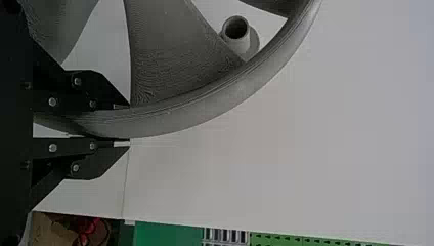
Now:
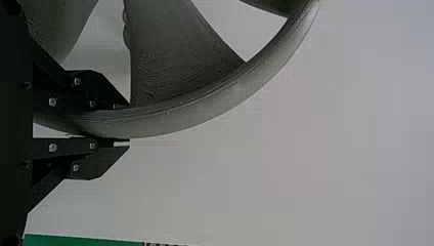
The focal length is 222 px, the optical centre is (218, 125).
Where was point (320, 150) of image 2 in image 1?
[403, 139]
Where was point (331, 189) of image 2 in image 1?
[419, 177]
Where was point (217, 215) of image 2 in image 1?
[303, 204]
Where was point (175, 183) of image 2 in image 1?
[262, 176]
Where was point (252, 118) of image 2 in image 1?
[329, 112]
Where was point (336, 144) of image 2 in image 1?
[420, 132]
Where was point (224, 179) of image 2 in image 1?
[307, 171]
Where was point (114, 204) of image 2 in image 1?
[208, 195]
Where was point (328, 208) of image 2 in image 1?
[418, 197]
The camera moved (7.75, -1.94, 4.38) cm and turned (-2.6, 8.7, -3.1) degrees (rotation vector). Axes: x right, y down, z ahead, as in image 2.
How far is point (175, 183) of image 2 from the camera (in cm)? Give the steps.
Match in image 1: (262, 176)
Lens distortion: small
Without the rotation = (262, 176) rotated by (2.6, -8.7, 3.1) degrees = (225, 166)
Shift in x = 225 - 175 = 50 px
Pixels from centre = 225 - 218 = 7 px
Depth = (focal length × move right - pixels from centre × move ahead) / shift = (222 × 7.75 - 7 × 4.38) / 50 = (1720.5 - 30.66) / 50 = 1689.84 / 50 = 33.8 cm
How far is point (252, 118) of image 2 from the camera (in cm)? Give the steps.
Match in image 1: (329, 112)
Lens distortion: small
Without the rotation = (329, 112) rotated by (2.6, -8.7, 3.1) degrees = (291, 108)
Shift in x = 291 - 252 = 39 px
Pixels from centre = 291 - 218 = 73 px
Depth = (focal length × move right - pixels from centre × move ahead) / shift = (222 × 7.75 - 73 × 4.38) / 39 = (1720.5 - 319.74) / 39 = 1400.76 / 39 = 35.9 cm
